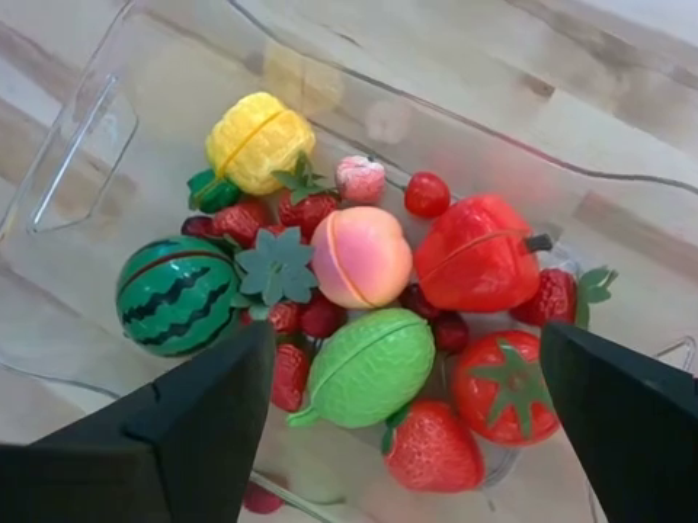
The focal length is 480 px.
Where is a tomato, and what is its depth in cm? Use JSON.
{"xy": [511, 387], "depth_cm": 21.2}
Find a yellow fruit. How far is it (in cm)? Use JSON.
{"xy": [258, 140], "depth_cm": 24.5}
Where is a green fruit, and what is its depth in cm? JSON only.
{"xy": [371, 365], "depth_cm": 22.5}
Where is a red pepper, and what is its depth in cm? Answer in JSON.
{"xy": [477, 254], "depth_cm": 22.0}
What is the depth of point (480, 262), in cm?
22.0
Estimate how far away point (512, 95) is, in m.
0.28
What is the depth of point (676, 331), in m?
0.26
